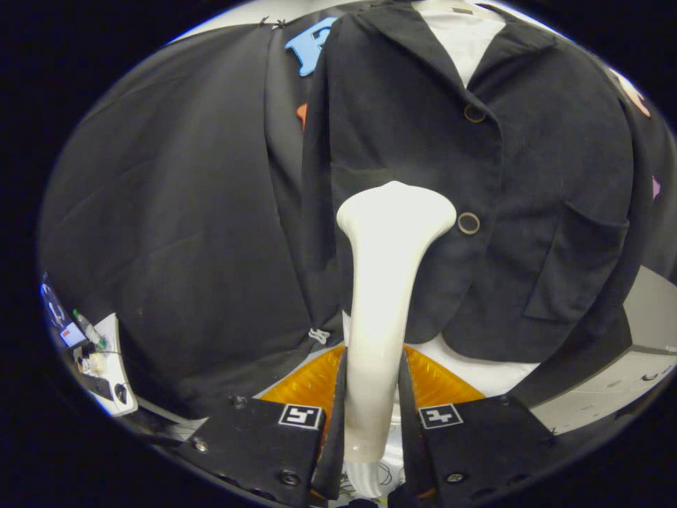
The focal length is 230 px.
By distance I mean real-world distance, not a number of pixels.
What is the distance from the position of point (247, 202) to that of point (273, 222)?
0.162 meters

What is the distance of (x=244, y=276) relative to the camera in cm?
94.3

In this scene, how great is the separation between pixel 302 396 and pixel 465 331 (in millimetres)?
221

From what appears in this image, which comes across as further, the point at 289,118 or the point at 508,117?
the point at 289,118

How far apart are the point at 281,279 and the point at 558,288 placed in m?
1.065

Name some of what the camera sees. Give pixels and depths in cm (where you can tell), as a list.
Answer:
- black jacket (484, 191): 16.4 cm
- patch pocket (571, 264)
- white shirt (462, 39)
- white garment steamer (381, 297): 12.5 cm

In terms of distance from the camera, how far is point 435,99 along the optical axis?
14.6 cm

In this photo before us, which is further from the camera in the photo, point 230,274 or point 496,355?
point 230,274

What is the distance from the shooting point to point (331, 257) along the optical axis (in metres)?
0.333

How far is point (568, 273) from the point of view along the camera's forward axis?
13.3 cm

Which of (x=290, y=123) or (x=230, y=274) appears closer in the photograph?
(x=290, y=123)

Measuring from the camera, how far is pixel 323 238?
32.2 centimetres

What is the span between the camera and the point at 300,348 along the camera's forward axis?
4.509ft

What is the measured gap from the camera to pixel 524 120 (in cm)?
11.1

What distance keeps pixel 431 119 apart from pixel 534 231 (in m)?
0.155

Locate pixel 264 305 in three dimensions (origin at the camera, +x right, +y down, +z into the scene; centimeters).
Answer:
(-38.2, 29.5, 108.6)

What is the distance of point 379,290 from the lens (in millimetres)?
126

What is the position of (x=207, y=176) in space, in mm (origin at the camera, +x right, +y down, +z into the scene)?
(-471, -306, 649)
